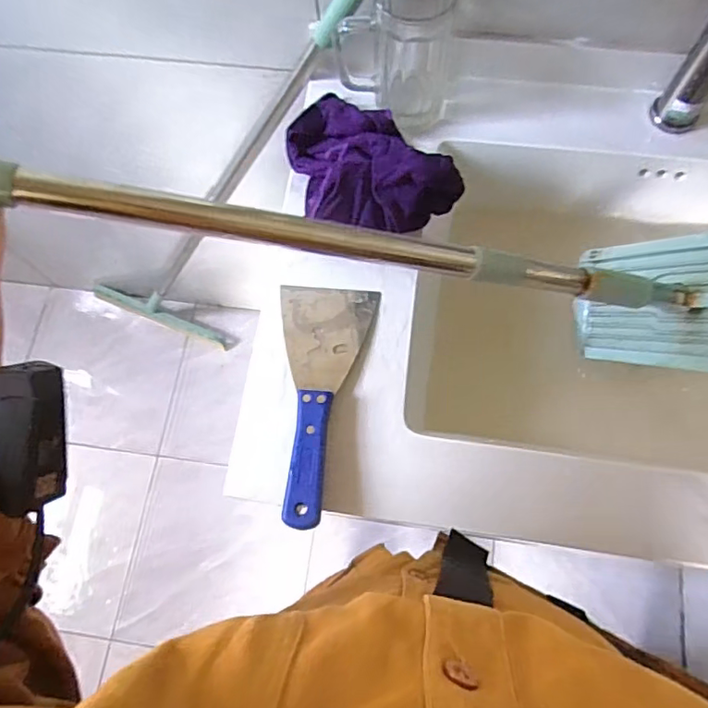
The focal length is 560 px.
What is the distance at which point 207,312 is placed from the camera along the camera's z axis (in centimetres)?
144.6

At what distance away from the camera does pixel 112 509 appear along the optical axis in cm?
130.0

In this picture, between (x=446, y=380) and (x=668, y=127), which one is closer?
(x=668, y=127)

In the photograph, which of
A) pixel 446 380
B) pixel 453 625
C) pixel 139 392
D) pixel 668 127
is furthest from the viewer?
pixel 139 392

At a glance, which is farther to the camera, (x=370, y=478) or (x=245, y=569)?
(x=245, y=569)

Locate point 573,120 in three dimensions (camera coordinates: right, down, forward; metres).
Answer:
(0.238, -0.253, 0.605)

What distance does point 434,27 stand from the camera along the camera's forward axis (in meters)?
0.505

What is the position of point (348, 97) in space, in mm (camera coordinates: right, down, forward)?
(-6, -282, 614)

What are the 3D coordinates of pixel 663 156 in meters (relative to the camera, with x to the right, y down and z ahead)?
(0.333, -0.213, 0.601)

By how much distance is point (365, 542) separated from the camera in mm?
1241

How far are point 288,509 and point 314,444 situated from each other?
2.30 inches

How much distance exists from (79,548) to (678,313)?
127.2cm

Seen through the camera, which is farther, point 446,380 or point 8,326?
point 8,326

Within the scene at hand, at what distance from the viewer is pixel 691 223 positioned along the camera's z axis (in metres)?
0.649

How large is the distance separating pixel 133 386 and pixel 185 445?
197mm

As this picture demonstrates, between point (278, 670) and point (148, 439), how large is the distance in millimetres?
1252

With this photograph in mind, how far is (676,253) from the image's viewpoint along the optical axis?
511mm

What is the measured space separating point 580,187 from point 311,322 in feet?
1.157

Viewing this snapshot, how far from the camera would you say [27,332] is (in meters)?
1.455

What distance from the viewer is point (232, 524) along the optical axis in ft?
4.238

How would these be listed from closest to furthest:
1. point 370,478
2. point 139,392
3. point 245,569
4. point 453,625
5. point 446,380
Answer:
point 453,625 → point 370,478 → point 446,380 → point 245,569 → point 139,392

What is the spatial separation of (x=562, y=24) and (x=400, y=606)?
0.584m

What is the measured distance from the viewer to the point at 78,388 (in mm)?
1327
